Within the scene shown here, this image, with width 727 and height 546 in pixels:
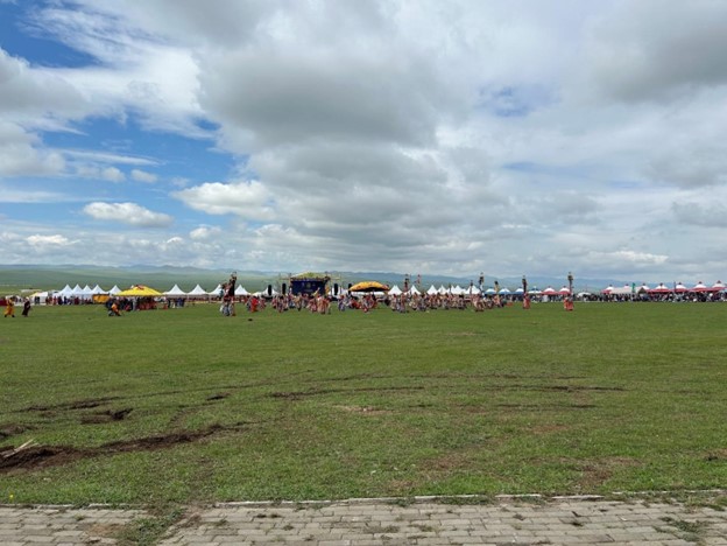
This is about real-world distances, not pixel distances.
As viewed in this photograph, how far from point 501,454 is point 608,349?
12.8 meters

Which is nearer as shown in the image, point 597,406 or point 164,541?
point 164,541

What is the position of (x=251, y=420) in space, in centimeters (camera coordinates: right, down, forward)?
(-176, 230, 918)

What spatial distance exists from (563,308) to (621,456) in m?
51.8

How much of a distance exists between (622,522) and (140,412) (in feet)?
25.3

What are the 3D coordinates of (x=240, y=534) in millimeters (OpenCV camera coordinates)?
(-1019, 2169, 4871)

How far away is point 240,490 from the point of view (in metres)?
5.89

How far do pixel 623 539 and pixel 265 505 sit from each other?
3.10m

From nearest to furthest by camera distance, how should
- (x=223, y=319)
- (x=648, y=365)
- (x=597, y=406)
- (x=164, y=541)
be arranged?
(x=164, y=541) → (x=597, y=406) → (x=648, y=365) → (x=223, y=319)

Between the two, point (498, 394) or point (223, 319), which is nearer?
point (498, 394)

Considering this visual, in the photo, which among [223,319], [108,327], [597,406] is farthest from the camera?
[223,319]

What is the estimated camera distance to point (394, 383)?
12.5 metres

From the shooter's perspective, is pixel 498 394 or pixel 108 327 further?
pixel 108 327

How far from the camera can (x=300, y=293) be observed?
6838 centimetres

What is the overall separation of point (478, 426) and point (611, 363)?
8108mm

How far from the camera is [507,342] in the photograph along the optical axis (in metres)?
20.8

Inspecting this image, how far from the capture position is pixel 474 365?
14.9 meters

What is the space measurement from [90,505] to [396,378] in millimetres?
8174

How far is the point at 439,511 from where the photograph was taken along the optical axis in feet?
17.3

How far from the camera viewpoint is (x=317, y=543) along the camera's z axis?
4.69m

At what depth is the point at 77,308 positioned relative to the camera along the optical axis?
62.5m

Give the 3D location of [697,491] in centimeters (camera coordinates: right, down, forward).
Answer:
(324, 212, 570)

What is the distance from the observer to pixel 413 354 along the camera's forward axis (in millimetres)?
17656
